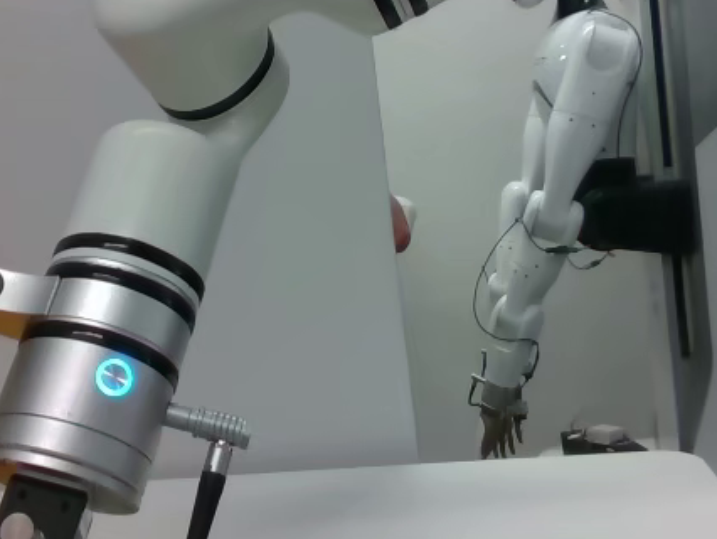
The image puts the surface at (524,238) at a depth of 1.9 metres.
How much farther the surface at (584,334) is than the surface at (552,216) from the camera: 0.7 metres.
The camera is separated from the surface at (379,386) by 0.8 metres.
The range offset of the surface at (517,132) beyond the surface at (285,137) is 1.7 metres.
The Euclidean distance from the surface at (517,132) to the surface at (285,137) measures 1.8 metres.
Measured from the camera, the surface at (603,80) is 1.8 metres away.
